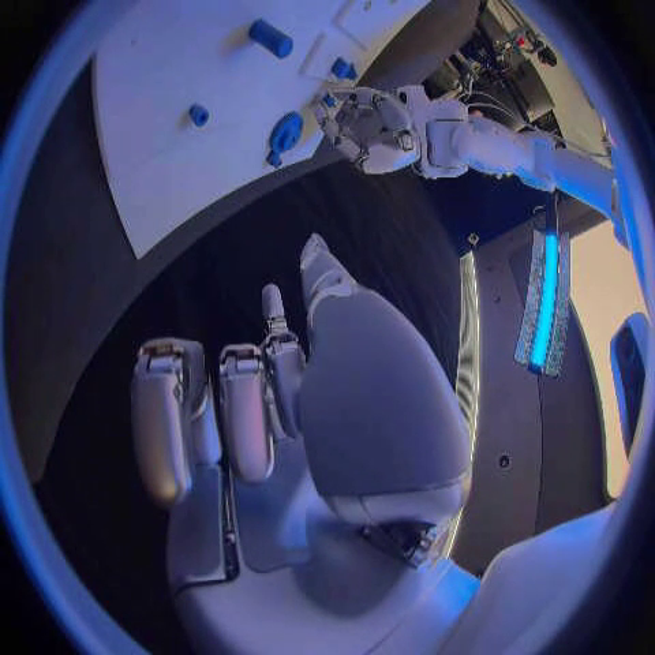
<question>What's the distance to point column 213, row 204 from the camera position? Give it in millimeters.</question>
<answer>~236 millimeters</answer>
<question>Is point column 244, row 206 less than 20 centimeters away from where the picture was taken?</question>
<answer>No</answer>
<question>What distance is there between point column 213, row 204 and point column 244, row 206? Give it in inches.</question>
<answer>~4 inches</answer>
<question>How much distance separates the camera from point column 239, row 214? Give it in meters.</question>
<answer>~0.33 meters</answer>
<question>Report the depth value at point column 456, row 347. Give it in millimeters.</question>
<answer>~1792 millimeters</answer>
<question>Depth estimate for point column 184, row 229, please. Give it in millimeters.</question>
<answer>~219 millimeters</answer>
